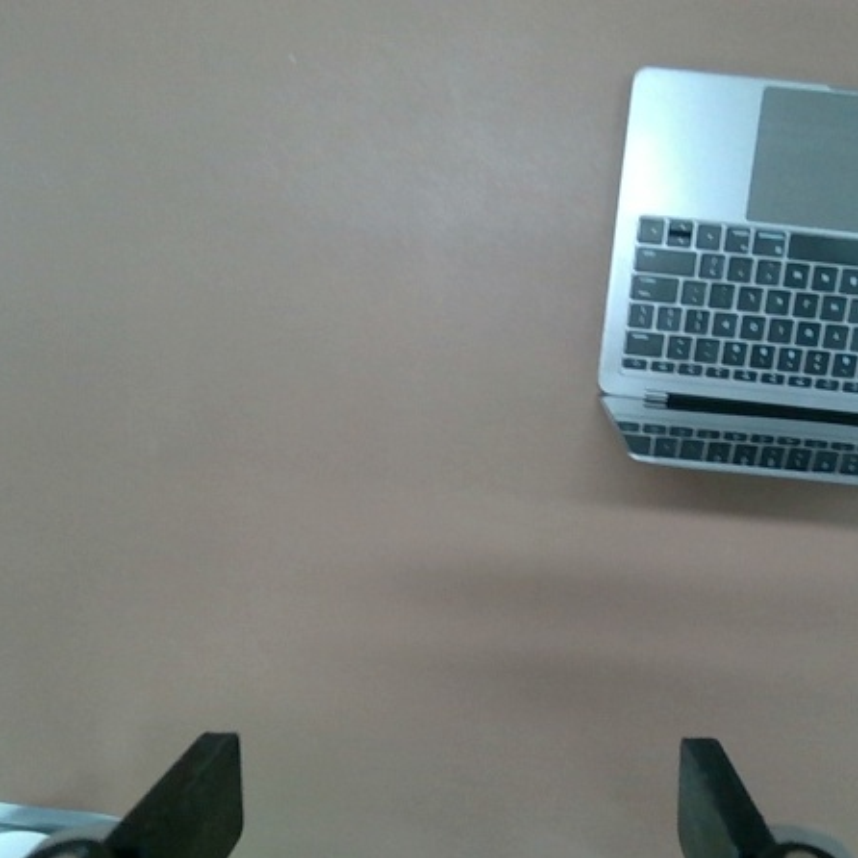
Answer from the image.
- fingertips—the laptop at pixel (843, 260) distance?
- About 17.6 inches from the laptop at pixel (843, 260).
